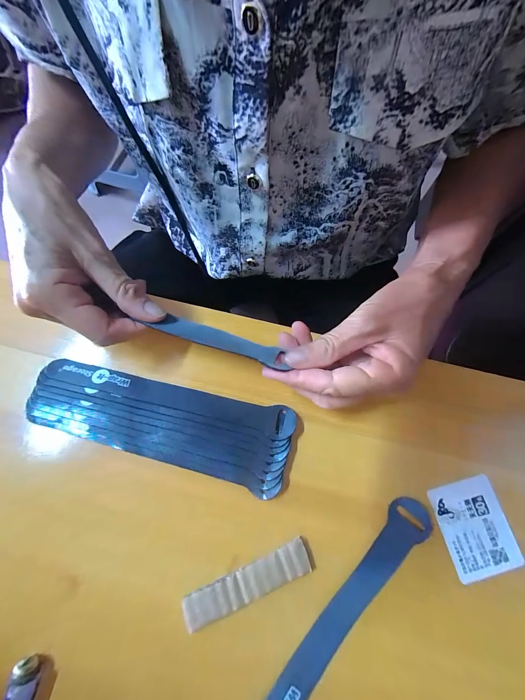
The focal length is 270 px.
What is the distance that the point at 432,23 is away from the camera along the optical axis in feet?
0.422

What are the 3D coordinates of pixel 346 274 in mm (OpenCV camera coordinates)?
(93, -84, 306)

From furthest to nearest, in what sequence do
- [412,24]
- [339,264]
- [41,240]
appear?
[339,264], [41,240], [412,24]

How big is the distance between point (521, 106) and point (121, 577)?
0.431 m

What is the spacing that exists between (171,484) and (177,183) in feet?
0.791

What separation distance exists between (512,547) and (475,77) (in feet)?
0.964

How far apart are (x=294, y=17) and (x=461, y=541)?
33.0 centimetres

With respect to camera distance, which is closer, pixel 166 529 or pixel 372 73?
pixel 372 73

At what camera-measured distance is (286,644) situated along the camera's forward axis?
0.575ft

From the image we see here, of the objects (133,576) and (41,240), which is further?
(133,576)

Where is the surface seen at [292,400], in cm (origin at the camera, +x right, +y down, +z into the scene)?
(2.4, 4.1, 22.0)

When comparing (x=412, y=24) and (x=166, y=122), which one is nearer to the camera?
(x=412, y=24)

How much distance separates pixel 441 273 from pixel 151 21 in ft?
0.712

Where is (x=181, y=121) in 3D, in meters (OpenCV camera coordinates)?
(-0.055, -0.155, 0.187)

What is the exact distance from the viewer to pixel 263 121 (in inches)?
6.53

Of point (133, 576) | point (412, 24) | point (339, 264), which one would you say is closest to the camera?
point (412, 24)

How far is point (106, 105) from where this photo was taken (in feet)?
0.700

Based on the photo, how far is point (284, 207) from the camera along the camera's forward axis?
0.230 metres

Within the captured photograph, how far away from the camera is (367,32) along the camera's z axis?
13.7 cm

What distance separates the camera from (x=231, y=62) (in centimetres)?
15.2

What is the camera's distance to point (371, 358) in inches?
7.09

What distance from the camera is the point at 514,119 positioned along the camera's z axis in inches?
8.10

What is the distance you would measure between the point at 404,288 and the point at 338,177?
96 mm
